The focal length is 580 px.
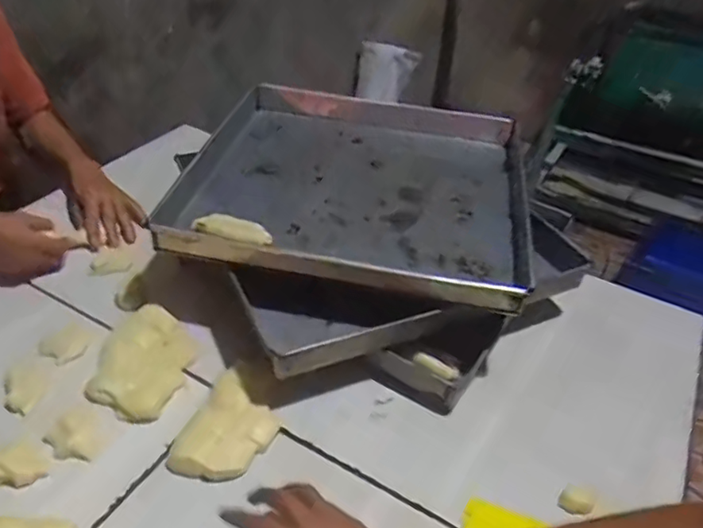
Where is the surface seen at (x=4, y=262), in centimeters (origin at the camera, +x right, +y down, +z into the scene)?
(-46.5, -0.3, 76.4)

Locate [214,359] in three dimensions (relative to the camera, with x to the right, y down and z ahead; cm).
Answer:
(-17.1, 11.9, 71.7)

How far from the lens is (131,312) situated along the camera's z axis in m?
0.750

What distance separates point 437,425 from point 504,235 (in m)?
0.282

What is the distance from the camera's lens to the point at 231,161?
2.821 feet

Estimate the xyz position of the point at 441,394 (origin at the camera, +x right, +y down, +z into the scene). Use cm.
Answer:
(10.5, 15.1, 67.6)

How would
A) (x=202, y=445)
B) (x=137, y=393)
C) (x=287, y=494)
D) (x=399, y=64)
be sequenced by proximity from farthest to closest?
(x=399, y=64)
(x=137, y=393)
(x=202, y=445)
(x=287, y=494)

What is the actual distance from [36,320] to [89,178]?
259 millimetres

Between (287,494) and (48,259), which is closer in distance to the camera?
(287,494)

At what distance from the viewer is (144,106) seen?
5.444 ft

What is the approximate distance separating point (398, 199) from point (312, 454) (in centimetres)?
38.1

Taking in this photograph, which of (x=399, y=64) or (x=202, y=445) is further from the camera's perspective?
(x=399, y=64)

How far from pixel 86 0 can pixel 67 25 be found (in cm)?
8.8

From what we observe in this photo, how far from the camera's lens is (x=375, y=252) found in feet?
2.428

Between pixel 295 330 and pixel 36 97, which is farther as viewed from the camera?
pixel 36 97

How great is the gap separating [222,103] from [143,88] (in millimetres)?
223

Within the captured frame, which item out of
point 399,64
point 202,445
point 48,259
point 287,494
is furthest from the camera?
point 399,64

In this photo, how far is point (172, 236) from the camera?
2.234 ft

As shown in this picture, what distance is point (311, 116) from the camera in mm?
1036

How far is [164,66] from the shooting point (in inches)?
62.52

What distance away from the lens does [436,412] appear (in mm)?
686

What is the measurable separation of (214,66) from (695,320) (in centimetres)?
132.3

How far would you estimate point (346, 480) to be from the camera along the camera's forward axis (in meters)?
0.620
